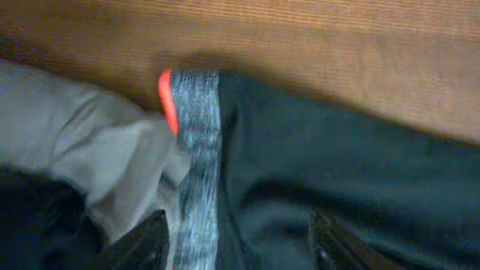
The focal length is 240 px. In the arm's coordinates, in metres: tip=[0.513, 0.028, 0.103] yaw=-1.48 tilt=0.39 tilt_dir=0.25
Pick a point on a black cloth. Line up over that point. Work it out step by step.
Black cloth: pixel (338, 172)
Where the gripper would land: (247, 167)
Gap right in the image ≈ 0.075 m
Gap up in the image ≈ -0.004 m
Image right, in the arm's axes = (cos(yaw), sin(yaw)) = (cos(-1.48), sin(-1.48)) = (0.091, -0.996)
Image up, in the arm's axes = (-sin(yaw), cos(yaw)) = (0.996, 0.091)
Move = gap right · image right + gap up · image up = 0.075 · (0.091, -0.996) + (-0.004) · (0.996, 0.091) = (0.003, -0.075) m
Goal = tip + move = (0.513, 0.028) + (0.003, -0.075) = (0.516, -0.047) m
Distance to move = √(0.003² + (-0.075)²) = 0.075 m
Lined up already (within 0.02 m)? 0.075 ≥ 0.02, so no
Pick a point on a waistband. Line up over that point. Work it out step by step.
Waistband: pixel (196, 150)
Where the gripper would land: (247, 167)
Gap right in the image ≈ -0.039 m
Gap up in the image ≈ 0.015 m
Image right, in the arm's axes = (cos(yaw), sin(yaw)) = (cos(-1.48), sin(-1.48)) = (0.091, -0.996)
Image up, in the arm's axes = (-sin(yaw), cos(yaw)) = (0.996, 0.091)
Move = gap right · image right + gap up · image up = -0.039 · (0.091, -0.996) + 0.015 · (0.996, 0.091) = (0.011, 0.040) m
Goal = tip + move = (0.513, 0.028) + (0.011, 0.040) = (0.524, 0.068) m
Distance to move = √(0.011² + 0.040²) = 0.041 m
Lined up already (within 0.02 m)? 0.041 ≥ 0.02, so no
